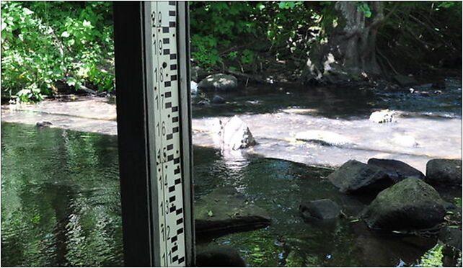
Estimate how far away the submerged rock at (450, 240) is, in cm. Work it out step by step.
Opposite edges: (458, 226), (458, 250)
True size ~ 17.0 cm
Size in pixels = 250 - 226 = 24 px
Focal length ~ 610 px
Depth = focal length * true size / size in pixels = 610 * 17.0 / 24 = 432.1 cm
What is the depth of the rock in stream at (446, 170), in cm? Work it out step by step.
Opposite edges: (425, 172), (461, 172)
True size ~ 34.7 cm
Size in pixels = 461 - 425 = 36 px
Depth = focal length * true size / size in pixels = 610 * 34.7 / 36 = 588.0 cm
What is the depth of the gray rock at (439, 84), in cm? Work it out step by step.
Opposite edges: (431, 84), (445, 84)
True size ~ 30.6 cm
Size in pixels = 445 - 431 = 14 px
Depth = focal length * true size / size in pixels = 610 * 30.6 / 14 = 1333.3 cm
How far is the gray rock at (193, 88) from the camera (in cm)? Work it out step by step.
Opposite edges: (193, 80), (193, 95)
True size ~ 30.1 cm
Size in pixels = 95 - 80 = 15 px
Depth = focal length * true size / size in pixels = 610 * 30.1 / 15 = 1224.1 cm
